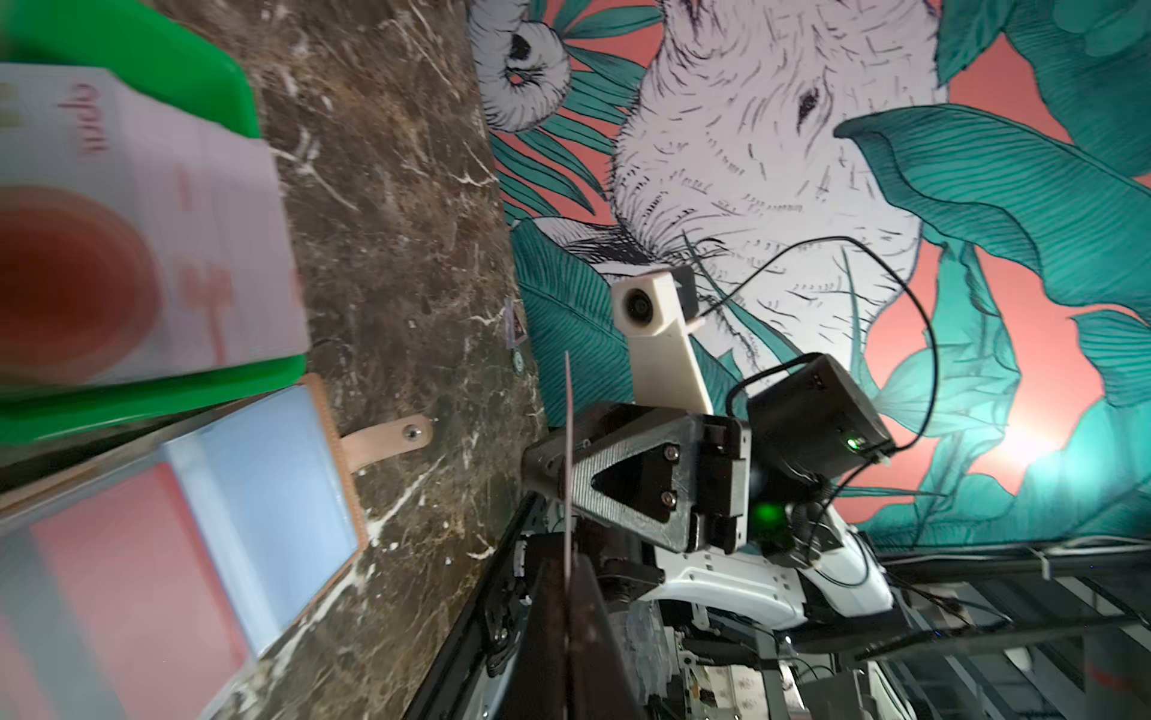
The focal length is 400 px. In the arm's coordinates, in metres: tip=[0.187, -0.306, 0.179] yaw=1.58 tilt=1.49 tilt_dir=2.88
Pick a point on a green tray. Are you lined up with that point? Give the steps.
Green tray: pixel (117, 36)
Spot straight below the gripper: (80, 636)
Offset right in the picture ≈ -0.124 m (measured parallel to the ground, though from here the point appears right of the landing spot)
Offset up in the picture ≈ 0.138 m
Picture right, in the arm's axes = (cos(yaw), sin(yaw)) = (cos(1.58), sin(1.58)) = (-0.009, 1.000)
Picture up, in the arm's axes = (-sin(yaw), cos(yaw)) = (-1.000, -0.009)
Move = offset right · picture right + offset up · picture up = -0.124 · (-0.009, 1.000) + 0.138 · (-1.000, -0.009) = (-0.137, -0.125) m
New position = tip + move = (0.187, -0.306) + (-0.137, -0.125) = (0.050, -0.431) m
Distance to move = √((-0.137)² + (-0.125)²) = 0.185 m
Lined up (within 0.02 m)? 0.185 ≥ 0.02, so no
